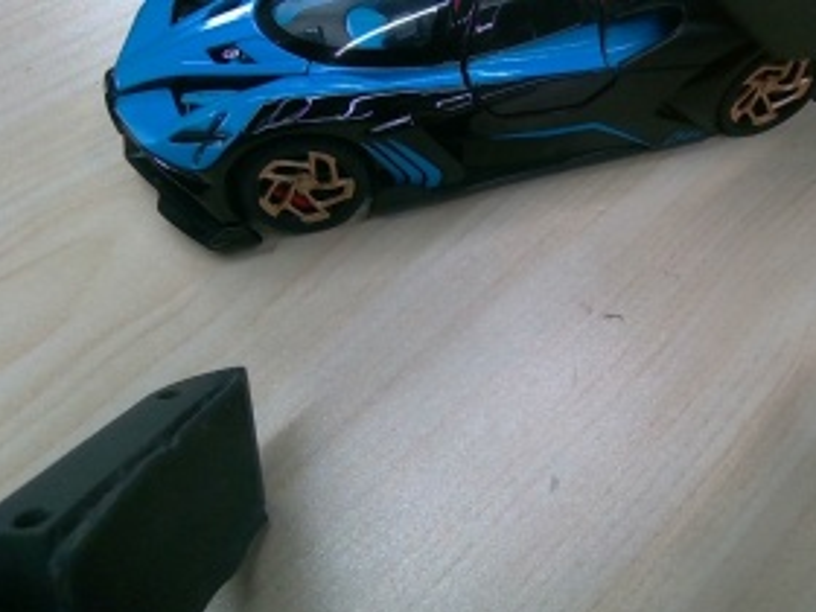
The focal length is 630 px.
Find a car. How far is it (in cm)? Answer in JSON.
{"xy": [310, 109], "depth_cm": 10.3}
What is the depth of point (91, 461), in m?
0.059
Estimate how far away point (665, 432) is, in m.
0.103
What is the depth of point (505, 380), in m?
0.106
